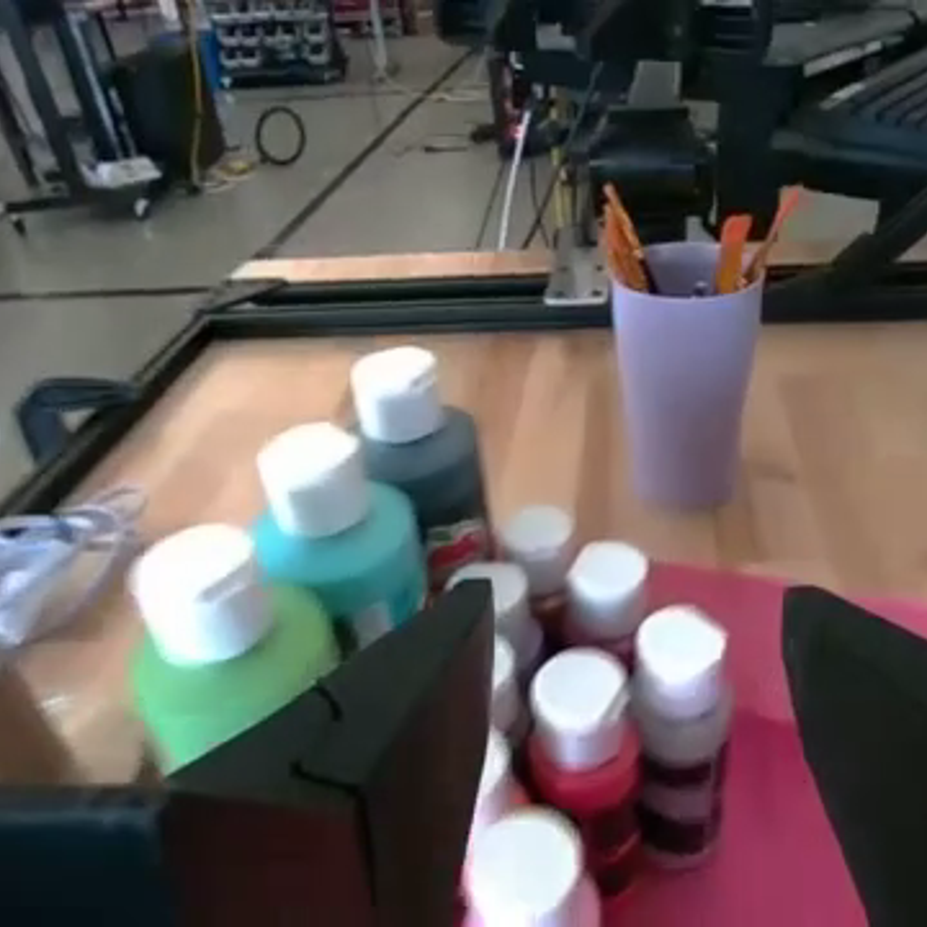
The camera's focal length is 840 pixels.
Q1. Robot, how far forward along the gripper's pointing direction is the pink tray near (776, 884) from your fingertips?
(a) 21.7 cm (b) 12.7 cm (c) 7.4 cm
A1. (b)

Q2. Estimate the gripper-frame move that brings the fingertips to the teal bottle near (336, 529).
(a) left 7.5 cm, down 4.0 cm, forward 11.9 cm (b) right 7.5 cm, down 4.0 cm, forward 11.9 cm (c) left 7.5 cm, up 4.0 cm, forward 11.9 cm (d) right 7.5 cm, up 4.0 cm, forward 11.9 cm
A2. (a)

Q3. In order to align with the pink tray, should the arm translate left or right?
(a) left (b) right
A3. (b)

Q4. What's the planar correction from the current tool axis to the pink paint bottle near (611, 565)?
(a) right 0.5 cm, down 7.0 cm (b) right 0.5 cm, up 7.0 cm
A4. (a)

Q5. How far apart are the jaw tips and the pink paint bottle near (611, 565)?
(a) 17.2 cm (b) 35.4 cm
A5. (a)

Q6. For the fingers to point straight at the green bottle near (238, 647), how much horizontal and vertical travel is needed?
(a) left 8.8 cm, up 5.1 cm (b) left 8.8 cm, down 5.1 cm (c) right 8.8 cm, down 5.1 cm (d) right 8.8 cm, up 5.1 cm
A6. (b)

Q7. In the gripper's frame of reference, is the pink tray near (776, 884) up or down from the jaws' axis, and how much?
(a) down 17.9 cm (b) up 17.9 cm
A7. (a)

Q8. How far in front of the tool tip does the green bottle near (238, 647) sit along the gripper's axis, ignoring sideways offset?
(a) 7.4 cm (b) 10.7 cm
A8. (a)

